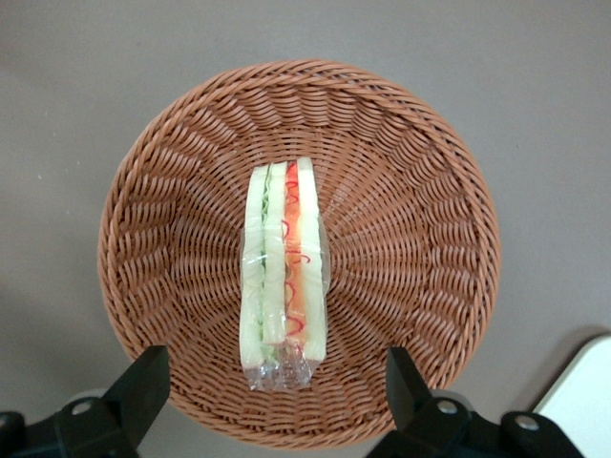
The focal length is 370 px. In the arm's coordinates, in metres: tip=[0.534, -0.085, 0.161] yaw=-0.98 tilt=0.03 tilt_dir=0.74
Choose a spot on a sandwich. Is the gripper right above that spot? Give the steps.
Sandwich: at (284, 269)
Where the gripper would land: (286, 319)
Error right in the picture ≈ -0.001 m
Error up in the picture ≈ 0.025 m
Picture right, in the arm's axes = (cos(yaw), sin(yaw)) = (cos(-0.98), sin(-0.98)) = (0.557, -0.830)
Picture up, in the arm's axes = (-sin(yaw), cos(yaw)) = (0.830, 0.557)
Move = error right * picture right + error up * picture up = -0.001 * (0.557, -0.830) + 0.025 * (0.830, 0.557) = (0.020, 0.015) m
Goal = tip + move = (0.534, -0.085) + (0.020, 0.015) = (0.554, -0.070) m
Distance to move = sqrt(0.020^2 + 0.015^2) = 0.025 m
Lined up (within 0.02 m)? 0.025 >= 0.02, so no
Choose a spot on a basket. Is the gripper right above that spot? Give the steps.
Basket: at (410, 219)
Where the gripper would land: (286, 319)
Error right in the picture ≈ 0.097 m
Error up in the picture ≈ 0.043 m
Picture right, in the arm's axes = (cos(yaw), sin(yaw)) = (cos(-0.98), sin(-0.98)) = (0.557, -0.830)
Picture up, in the arm's axes = (-sin(yaw), cos(yaw)) = (0.830, 0.557)
Move = error right * picture right + error up * picture up = 0.097 * (0.557, -0.830) + 0.043 * (0.830, 0.557) = (0.090, -0.057) m
Goal = tip + move = (0.534, -0.085) + (0.090, -0.057) = (0.624, -0.142) m
Distance to move = sqrt(0.090^2 + (-0.057)^2) = 0.107 m
Lined up (within 0.02 m)? 0.107 >= 0.02, so no
